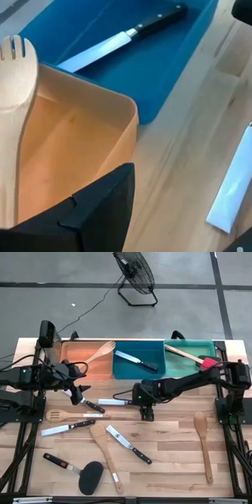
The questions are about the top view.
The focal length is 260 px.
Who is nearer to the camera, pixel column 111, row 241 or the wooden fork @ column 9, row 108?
pixel column 111, row 241

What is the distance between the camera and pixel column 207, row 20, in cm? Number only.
36.9

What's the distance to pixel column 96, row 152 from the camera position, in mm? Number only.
320

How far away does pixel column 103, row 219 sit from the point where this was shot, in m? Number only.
0.074

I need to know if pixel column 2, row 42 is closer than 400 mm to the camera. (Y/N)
Y.

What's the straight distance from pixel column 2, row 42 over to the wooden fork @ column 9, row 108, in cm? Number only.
8.9

